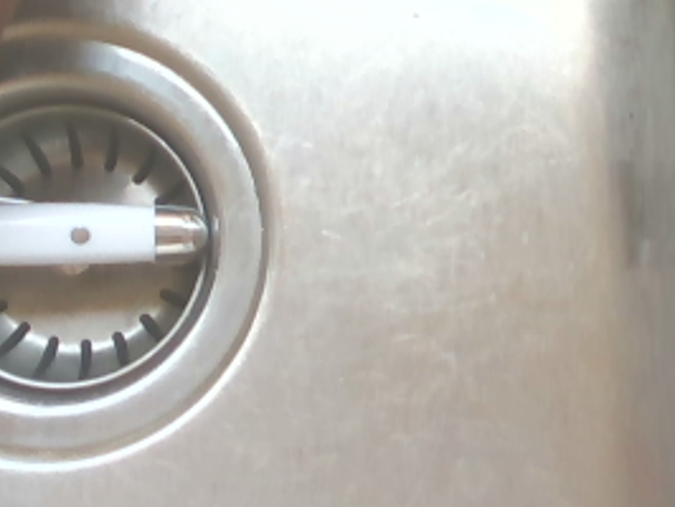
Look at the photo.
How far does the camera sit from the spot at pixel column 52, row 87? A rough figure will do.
roughly 42 cm
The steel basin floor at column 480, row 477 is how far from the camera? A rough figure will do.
roughly 41 cm
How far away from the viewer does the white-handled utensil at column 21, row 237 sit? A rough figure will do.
roughly 41 cm
